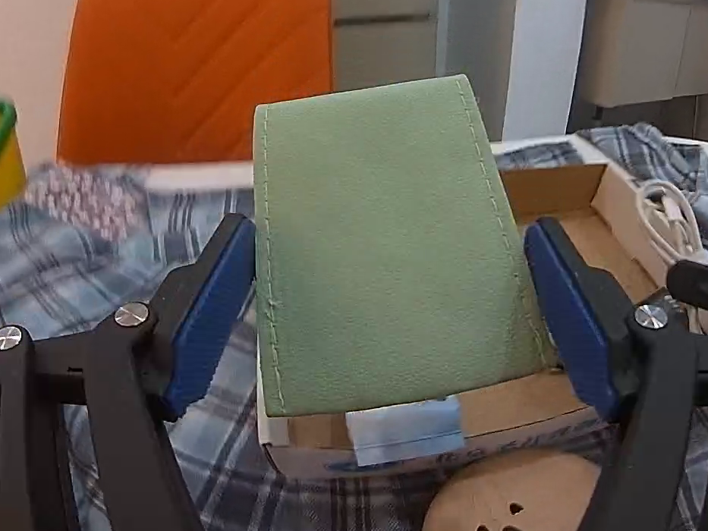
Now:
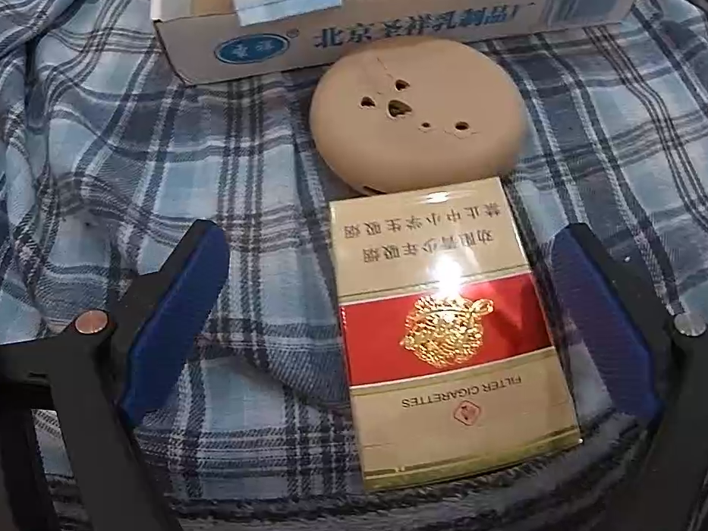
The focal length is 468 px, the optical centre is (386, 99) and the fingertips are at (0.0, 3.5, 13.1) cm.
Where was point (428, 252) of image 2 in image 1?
out of view
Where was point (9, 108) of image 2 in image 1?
[89, 463]
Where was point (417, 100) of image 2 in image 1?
[530, 526]
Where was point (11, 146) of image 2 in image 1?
[95, 507]
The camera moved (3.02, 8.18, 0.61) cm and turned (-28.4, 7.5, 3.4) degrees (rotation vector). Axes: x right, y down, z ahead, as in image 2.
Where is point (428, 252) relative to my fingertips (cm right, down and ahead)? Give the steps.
In image 1: out of view, so can't triangulate
Estimated depth ≈ 12.7 cm
Right of the camera ≈ 1.2 cm
Down from the camera ≈ 4.3 cm
Offset = (right, down, depth) − fingertips = (1.2, 4.3, 12.7) − (0.0, 3.5, 13.1) = (1.2, 0.8, -0.4) cm
Between the fingers? yes
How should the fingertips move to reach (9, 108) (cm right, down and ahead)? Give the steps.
In image 1: (89, 463)
Lens distortion: too large to triangulate
Estimated depth ≈ 15.3 cm
Right of the camera ≈ -16.3 cm
Down from the camera ≈ 0.4 cm
Offset = (right, down, depth) − fingertips = (-16.3, 0.4, 15.3) − (0.0, 3.5, 13.1) = (-16.3, -3.1, 2.2) cm
Between the fingers? no
